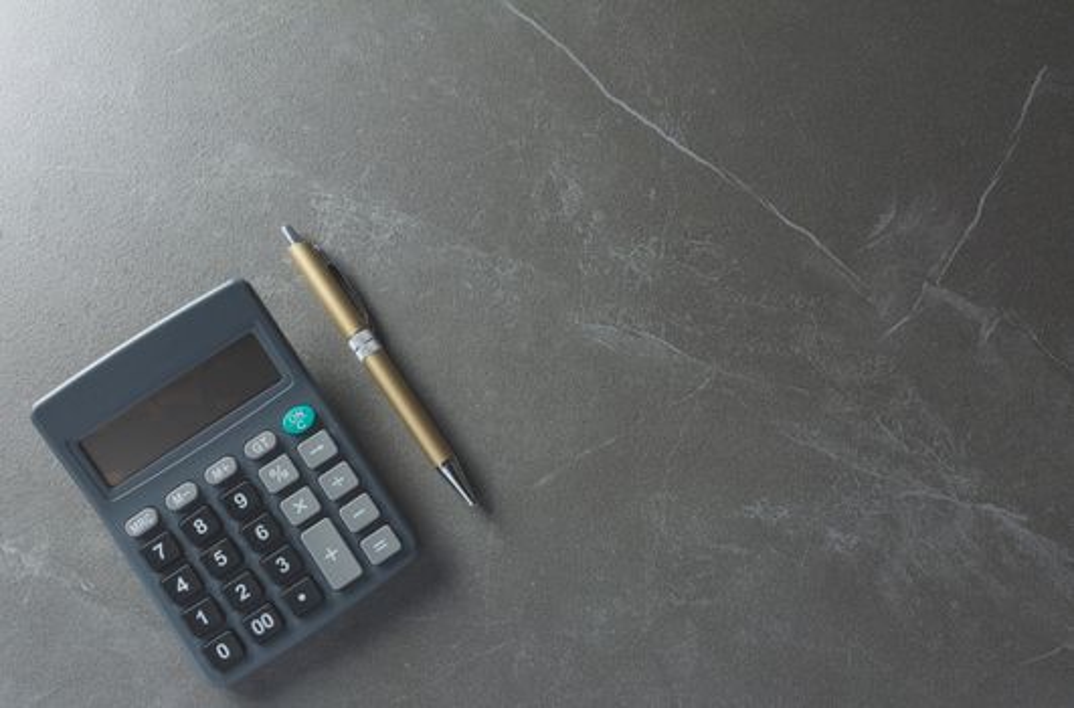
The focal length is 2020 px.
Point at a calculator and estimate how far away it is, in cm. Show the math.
Pixel: (227, 480)
Edges: (130, 342), (324, 626)
Span in pixels = √((324 − 130)² + (626 − 342)²) = 344 px
Physical span ≈ 14.2 cm
Distance from the camera = focal length × physical span ÷ span in pixels = 2020 × 14.2 ÷ 344 = 83.4 cm
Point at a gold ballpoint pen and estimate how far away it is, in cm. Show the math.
Pixel: (375, 357)
Edges: (288, 227), (474, 504)
Span in pixels = √((474 − 288)² + (504 − 227)²) = 334 px
Physical span ≈ 14.1 cm
Distance from the camera = focal length × physical span ÷ span in pixels = 2020 × 14.1 ÷ 334 = 85.3 cm
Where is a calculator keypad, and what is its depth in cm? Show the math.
Pixel: (261, 543)
Edges: (166, 593), (361, 488)
Span in pixels = √((361 − 166)² + (593 − 488)²) = 221 px
Physical span ≈ 9.1 cm
Distance from the camera = focal length × physical span ÷ span in pixels = 2020 × 9.1 ÷ 221 = 83.2 cm
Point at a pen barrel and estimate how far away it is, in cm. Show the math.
Pixel: (407, 407)
Edges: (371, 355), (443, 462)
Span in pixels = √((443 − 371)² + (462 − 355)²) = 129 px
Physical span ≈ 5.5 cm
Distance from the camera = focal length × physical span ÷ span in pixels = 2020 × 5.5 ÷ 129 = 86.1 cm
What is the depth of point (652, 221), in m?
0.861
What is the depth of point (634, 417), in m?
0.853
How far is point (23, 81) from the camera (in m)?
0.887
